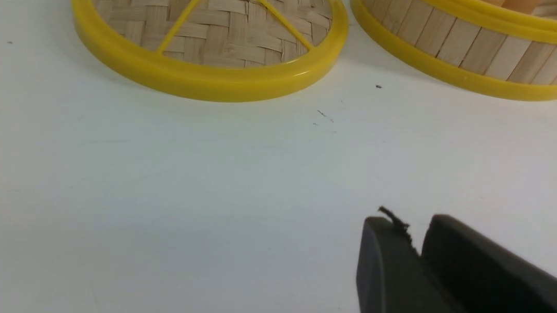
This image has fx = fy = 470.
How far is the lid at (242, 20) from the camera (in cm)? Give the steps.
Physical size: about 19.9 cm
Endpoints: (91, 18), (346, 23)
Size in the image = sqrt((346 - 91)^2 + (23 - 18)^2) = 255 px
Distance from the camera = focal length * physical size / size in the image = 470 * 19.9 / 255 = 36.7 cm
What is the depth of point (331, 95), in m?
0.337
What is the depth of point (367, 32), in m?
0.407
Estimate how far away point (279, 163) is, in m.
0.282
